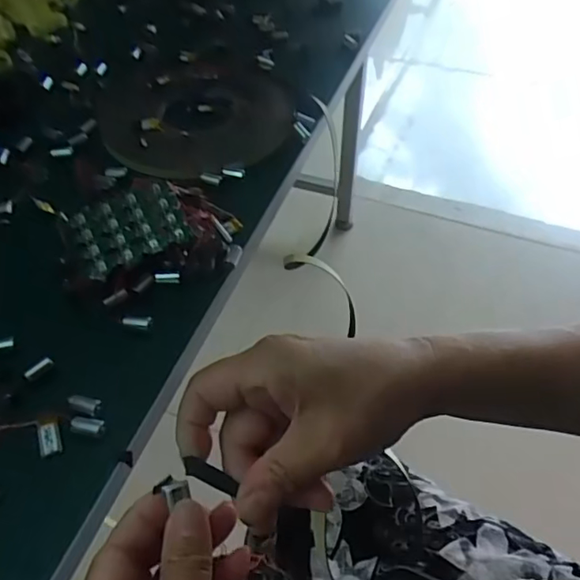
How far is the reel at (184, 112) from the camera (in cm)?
57.8
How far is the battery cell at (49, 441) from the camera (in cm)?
35.1
